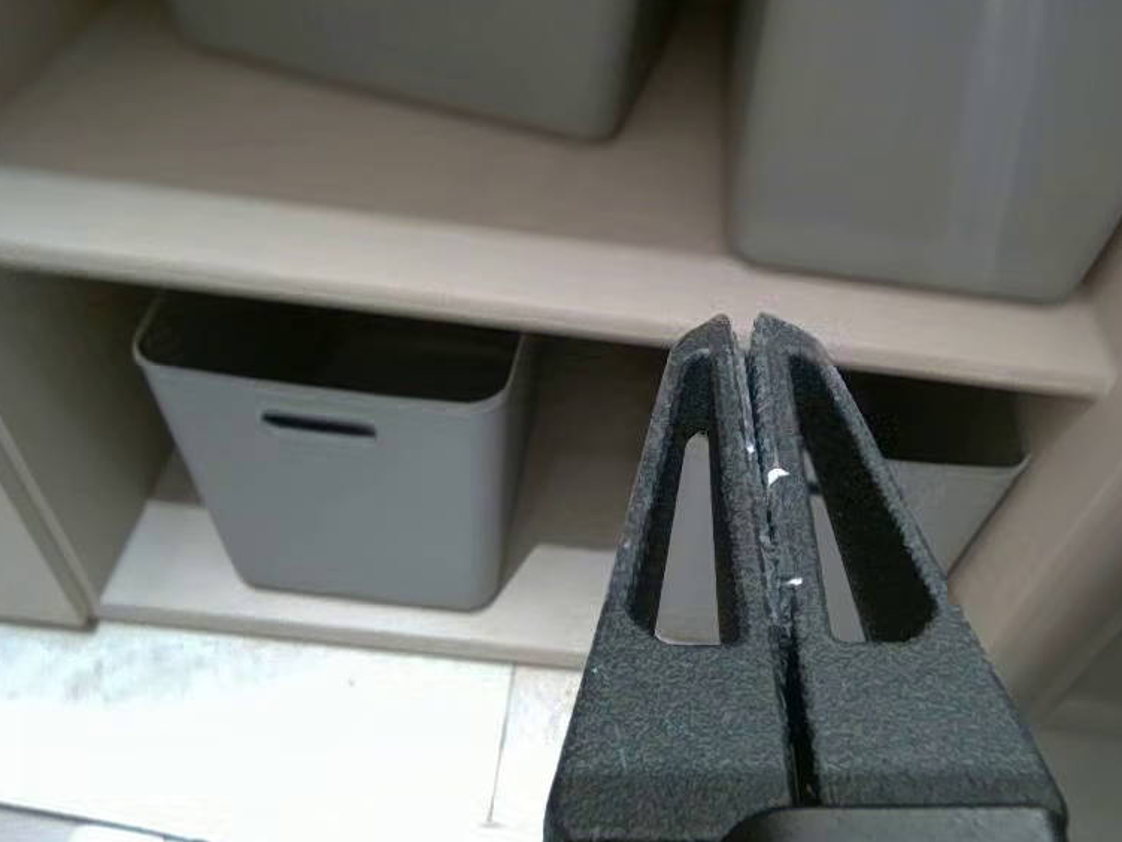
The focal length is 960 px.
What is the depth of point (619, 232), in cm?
62.3
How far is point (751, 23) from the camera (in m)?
0.555
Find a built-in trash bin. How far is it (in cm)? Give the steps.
Pixel: (345, 417)
Edge pixels: (172, 433), (515, 474)
Size in the image = √((515 − 172)² + (474 − 433)²) = 345 px
True size ≈ 24.5 cm
Distance from the camera = focal length × true size ÷ size in the image = 960 × 24.5 ÷ 345 = 68.2 cm
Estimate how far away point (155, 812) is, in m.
0.752
